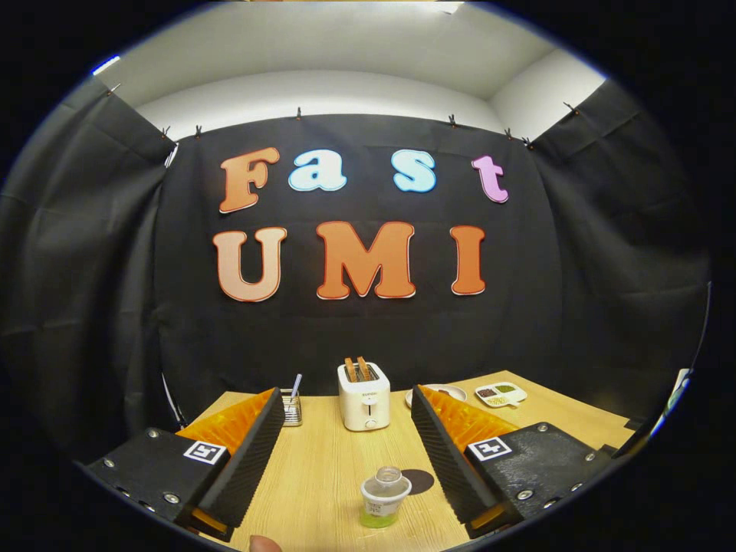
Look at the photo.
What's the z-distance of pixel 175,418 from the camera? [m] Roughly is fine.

0.66

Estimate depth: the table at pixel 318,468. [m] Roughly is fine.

0.35

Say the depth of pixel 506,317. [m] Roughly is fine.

0.96

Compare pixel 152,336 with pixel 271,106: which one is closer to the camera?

pixel 152,336

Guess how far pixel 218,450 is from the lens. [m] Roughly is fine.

0.06

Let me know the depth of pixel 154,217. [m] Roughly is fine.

0.76

